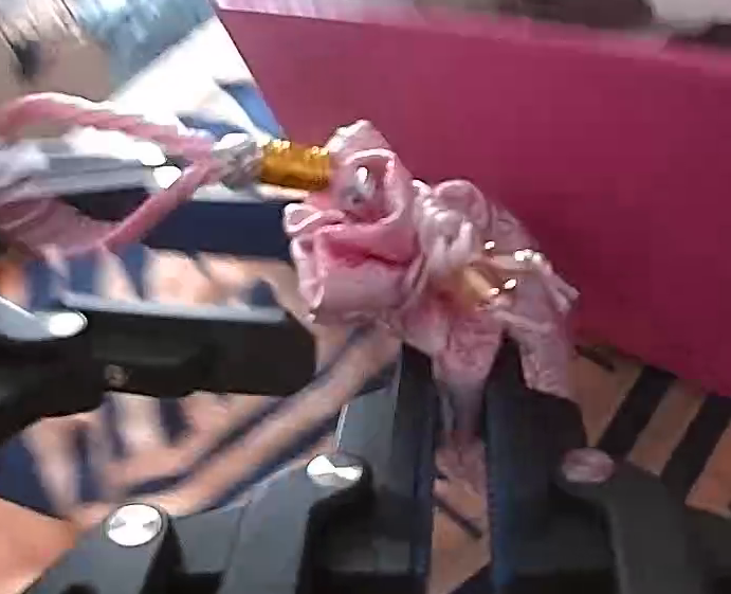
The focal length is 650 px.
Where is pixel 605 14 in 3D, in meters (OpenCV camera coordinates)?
(0.079, -0.092, 0.189)

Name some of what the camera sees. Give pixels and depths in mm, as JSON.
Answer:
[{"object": "pink ribbon-flower ornament", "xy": [408, 257], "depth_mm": 112}]

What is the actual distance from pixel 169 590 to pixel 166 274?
0.243m

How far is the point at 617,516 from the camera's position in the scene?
0.228 feet

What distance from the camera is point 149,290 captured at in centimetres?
29.4

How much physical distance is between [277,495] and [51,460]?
0.219 metres

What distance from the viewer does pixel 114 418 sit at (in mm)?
255

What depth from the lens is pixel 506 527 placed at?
0.242ft

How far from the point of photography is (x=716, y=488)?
0.144m

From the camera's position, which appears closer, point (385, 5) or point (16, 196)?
point (16, 196)

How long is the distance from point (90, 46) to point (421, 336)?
2161 mm

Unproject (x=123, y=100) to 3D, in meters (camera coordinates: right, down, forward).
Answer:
(-0.208, -0.156, 0.504)

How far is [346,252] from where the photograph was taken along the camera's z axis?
11.2 centimetres

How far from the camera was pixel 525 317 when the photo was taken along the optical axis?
0.109 m

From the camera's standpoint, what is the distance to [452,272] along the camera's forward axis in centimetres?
11.2

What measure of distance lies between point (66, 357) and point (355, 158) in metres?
0.066

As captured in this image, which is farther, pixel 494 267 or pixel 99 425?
pixel 99 425

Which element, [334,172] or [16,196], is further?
[16,196]
